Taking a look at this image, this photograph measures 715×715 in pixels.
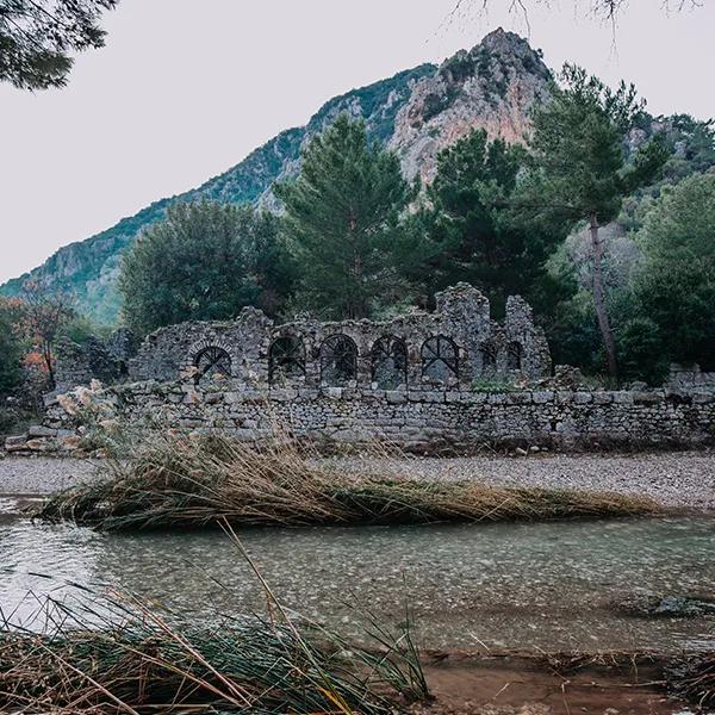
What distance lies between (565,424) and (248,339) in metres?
12.1

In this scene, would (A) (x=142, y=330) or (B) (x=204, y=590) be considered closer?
(B) (x=204, y=590)

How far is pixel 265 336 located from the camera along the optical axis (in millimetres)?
20172

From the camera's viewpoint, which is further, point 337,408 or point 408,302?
point 408,302

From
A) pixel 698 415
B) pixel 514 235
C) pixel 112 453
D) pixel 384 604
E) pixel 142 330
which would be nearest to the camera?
pixel 384 604

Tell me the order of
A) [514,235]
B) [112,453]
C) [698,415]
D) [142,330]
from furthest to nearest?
1. [142,330]
2. [514,235]
3. [698,415]
4. [112,453]

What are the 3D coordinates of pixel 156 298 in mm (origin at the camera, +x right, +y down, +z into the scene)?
(-9731, -2859, 27969)

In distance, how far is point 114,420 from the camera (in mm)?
7129

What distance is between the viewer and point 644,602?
3799mm

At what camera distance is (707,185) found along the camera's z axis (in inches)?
1147

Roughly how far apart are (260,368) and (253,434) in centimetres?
806

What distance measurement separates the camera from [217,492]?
6.19 meters

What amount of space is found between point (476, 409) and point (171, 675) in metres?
10.7

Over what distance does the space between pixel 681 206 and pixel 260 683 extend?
107ft

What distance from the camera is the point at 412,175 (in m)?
60.6

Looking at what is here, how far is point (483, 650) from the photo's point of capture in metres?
3.12

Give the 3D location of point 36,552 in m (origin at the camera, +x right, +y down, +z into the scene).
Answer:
(-2.85, 1.73, 5.11)

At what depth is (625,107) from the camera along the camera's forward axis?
63.0 ft

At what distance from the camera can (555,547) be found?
5.18 m

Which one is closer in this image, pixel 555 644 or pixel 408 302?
pixel 555 644

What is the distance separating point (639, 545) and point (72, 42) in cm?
679

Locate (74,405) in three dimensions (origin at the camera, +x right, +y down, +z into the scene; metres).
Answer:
(-3.57, 0.61, 7.29)

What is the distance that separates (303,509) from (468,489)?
6.18 feet
